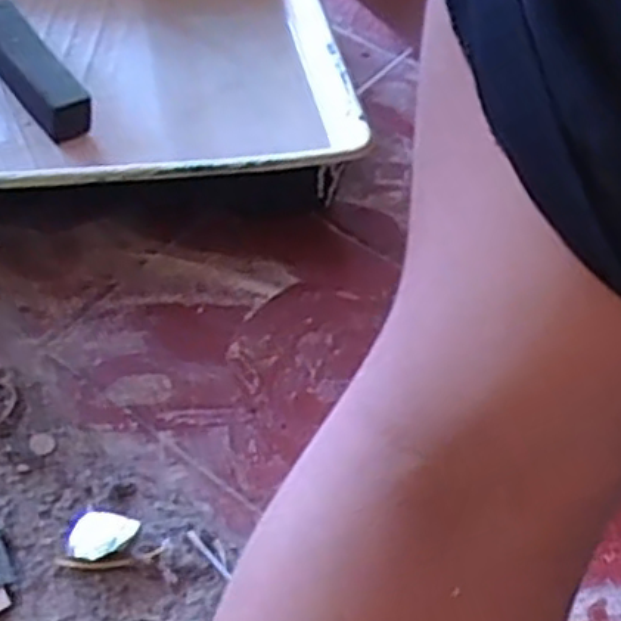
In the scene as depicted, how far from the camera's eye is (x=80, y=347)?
541 millimetres

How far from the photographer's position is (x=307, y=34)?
746 mm

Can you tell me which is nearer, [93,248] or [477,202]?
[477,202]

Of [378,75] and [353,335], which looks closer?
[353,335]

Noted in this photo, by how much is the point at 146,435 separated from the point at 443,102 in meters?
0.346

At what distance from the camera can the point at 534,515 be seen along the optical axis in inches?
9.30

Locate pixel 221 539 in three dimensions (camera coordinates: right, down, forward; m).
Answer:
(-0.047, 0.121, 0.472)

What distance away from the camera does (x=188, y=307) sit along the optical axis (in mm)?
568

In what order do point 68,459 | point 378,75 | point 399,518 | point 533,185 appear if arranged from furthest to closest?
1. point 378,75
2. point 68,459
3. point 399,518
4. point 533,185

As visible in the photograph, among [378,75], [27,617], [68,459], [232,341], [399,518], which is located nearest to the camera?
[399,518]

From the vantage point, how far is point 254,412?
0.525 metres

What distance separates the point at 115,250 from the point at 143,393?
0.364 feet

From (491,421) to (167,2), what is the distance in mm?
605

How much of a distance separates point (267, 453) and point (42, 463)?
4.93 inches

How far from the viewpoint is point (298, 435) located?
0.519 meters

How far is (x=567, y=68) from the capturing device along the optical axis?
0.551 feet

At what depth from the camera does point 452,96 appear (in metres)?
0.203

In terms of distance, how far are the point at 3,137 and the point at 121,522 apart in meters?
0.282

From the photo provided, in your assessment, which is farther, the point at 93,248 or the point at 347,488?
the point at 93,248

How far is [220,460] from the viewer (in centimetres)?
50.2

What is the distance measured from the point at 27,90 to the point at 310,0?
253 millimetres

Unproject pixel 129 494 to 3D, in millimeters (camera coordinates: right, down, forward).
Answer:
(-98, 100, 482)

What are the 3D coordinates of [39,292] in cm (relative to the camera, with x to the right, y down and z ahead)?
(-17.2, -1.1, 56.2)
